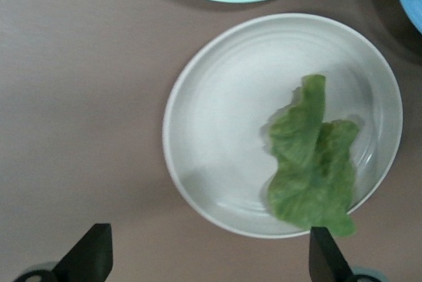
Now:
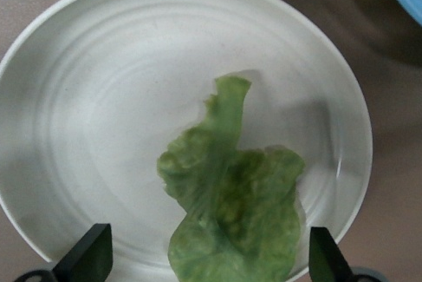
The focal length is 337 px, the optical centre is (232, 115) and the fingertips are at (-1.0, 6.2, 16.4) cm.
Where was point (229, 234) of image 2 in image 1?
[318, 173]
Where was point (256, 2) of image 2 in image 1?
[335, 30]
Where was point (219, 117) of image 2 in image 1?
[310, 100]
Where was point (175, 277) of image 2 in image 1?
[269, 216]
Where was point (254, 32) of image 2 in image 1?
[328, 47]
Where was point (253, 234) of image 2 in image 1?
[332, 173]
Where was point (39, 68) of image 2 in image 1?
[197, 72]
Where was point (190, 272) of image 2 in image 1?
[283, 210]
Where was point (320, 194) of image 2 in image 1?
[366, 152]
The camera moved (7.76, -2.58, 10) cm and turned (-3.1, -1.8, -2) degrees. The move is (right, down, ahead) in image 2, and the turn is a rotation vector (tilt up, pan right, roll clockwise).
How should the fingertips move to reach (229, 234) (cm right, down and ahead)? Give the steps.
Same point in image 1: (318, 173)
Lens distortion: small
With the camera's turn undone = (318, 173) rotated by (3.1, 1.8, 2) degrees = (327, 158)
Parallax in x = 327 - 229 = 98 px
Pixels from centre = 327 - 232 = 95 px
Depth = (focal length × move right - pixels from centre × move ahead) / parallax = (337 × 7.76 - 95 × 10) / 98 = (2615.12 - 950) / 98 = 1665.12 / 98 = 17.0 cm
Right of the camera = (x - centre x) × depth / focal length = (229 - 232) × 17.0 / 337 = -0.2 cm
Down from the camera = (y - centre y) × depth / focal length = (234 - 115) × 17.0 / 337 = 6.0 cm
From the fingertips = (right, down, depth) - fingertips = (-0.2, 6.0, 17.0) - (-1.0, 6.2, 16.4) = (0.8, -0.2, 0.6) cm
Between the fingers? maybe
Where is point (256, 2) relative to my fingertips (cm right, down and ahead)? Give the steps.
Same point in image 1: (335, 30)
Lens distortion: small
With the camera's turn undone = (335, 30) rotated by (3.1, 1.8, 2) degrees = (352, 13)
Parallax in x = 352 - 256 = 96 px
Pixels from centre = 352 - 232 = 120 px
Depth = (focal length × move right - pixels from centre × move ahead) / parallax = (337 × 7.76 - 120 × 10) / 96 = (2615.12 - 1200) / 96 = 1415.12 / 96 = 14.7 cm
Right of the camera = (x - centre x) × depth / focal length = (256 - 232) × 14.7 / 337 = 1.0 cm
Down from the camera = (y - centre y) × depth / focal length = (2 - 115) × 14.7 / 337 = -4.9 cm
From the fingertips = (right, down, depth) - fingertips = (1.0, -4.9, 14.7) - (-1.0, 6.2, 16.4) = (2.0, -11.1, -1.7) cm
Between the fingers? no
